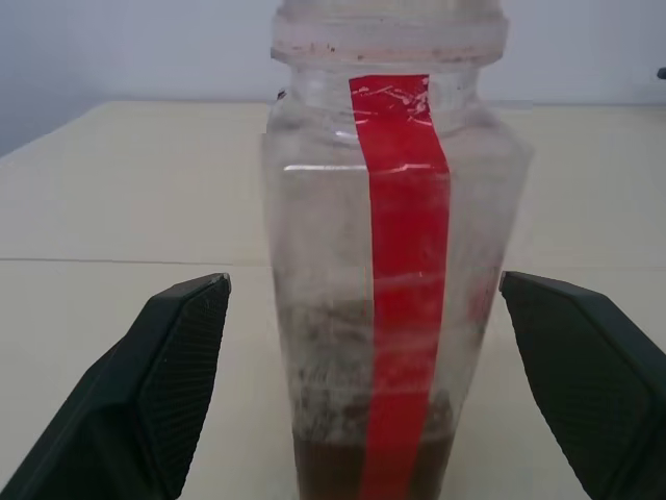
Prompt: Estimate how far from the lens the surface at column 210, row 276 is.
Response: It's about 9.8 cm away.

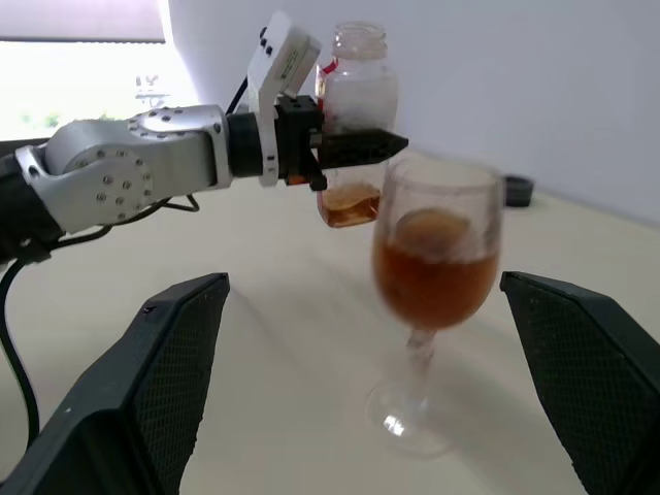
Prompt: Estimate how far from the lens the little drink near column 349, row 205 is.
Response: It's about 35.5 cm away.

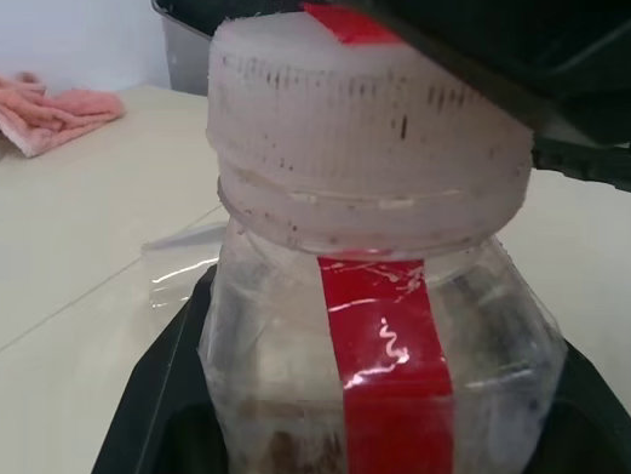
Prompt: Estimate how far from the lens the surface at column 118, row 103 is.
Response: It's about 64.8 cm away.

